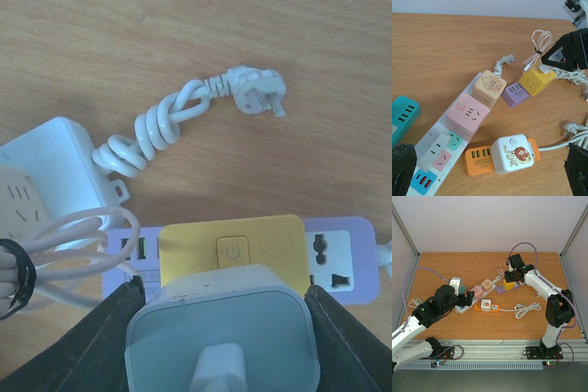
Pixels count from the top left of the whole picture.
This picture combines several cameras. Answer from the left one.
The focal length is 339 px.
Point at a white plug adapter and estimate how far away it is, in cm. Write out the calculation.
Location: (222, 344)
Opposite edges: (128, 328), (313, 328)
Size in pixels = 313 - 128 = 185 px
Real size ≈ 4.5 cm
Distance = focal length · real size / size in pixels = 339 · 4.5 / 185 = 8.2 cm
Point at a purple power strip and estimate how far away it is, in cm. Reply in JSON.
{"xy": [338, 259], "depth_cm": 18.7}
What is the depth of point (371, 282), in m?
0.18
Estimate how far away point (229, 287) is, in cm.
8.8
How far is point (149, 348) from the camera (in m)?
0.08
